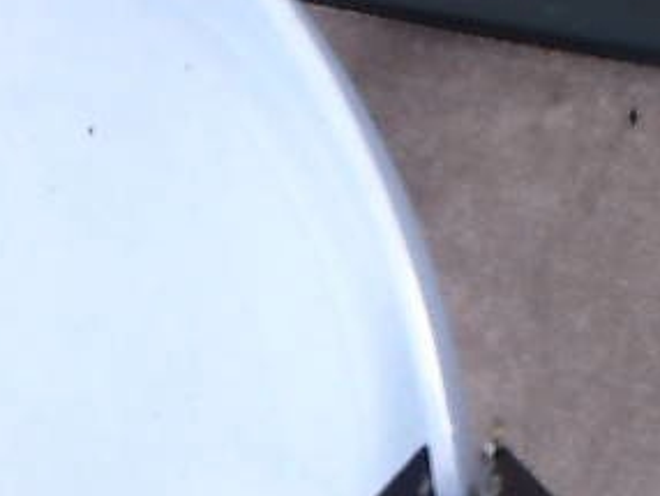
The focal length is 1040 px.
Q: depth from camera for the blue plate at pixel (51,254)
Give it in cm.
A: 18.6 cm
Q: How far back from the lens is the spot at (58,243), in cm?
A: 18.5 cm
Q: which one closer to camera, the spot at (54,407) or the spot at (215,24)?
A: the spot at (215,24)
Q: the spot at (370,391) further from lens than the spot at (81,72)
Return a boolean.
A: false
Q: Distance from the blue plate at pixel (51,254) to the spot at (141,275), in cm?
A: 2.1 cm
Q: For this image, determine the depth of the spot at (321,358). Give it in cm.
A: 15.4 cm
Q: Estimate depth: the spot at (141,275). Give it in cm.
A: 17.5 cm
